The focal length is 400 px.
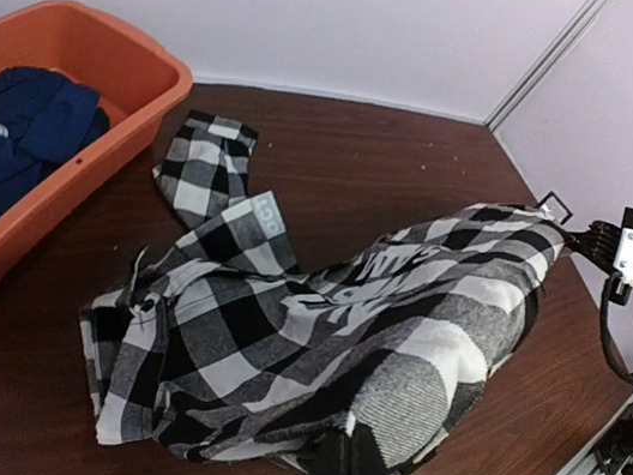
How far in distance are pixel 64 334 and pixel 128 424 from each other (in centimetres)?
11.0

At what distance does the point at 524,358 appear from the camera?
52.1 centimetres

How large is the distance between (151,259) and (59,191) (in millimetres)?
133

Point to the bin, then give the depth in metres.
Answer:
[130, 46], 0.418 metres

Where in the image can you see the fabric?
[311, 328]

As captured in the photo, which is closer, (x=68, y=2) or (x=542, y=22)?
(x=68, y=2)

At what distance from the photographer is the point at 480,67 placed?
0.777m

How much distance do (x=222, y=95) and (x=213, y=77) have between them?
0.056 metres

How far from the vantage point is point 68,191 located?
1.077 ft

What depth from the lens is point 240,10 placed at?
531mm

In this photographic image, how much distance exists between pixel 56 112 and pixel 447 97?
0.765 metres

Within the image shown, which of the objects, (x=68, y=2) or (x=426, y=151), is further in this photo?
(x=426, y=151)

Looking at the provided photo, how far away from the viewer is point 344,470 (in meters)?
0.072

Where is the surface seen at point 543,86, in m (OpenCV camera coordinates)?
(0.544, -0.365, 0.820)

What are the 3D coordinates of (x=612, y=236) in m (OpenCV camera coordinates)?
(0.245, 0.000, 0.274)

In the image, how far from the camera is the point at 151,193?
0.439m

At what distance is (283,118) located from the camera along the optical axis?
60.8 centimetres

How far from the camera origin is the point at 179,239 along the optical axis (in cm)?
42.2

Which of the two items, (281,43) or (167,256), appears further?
(281,43)
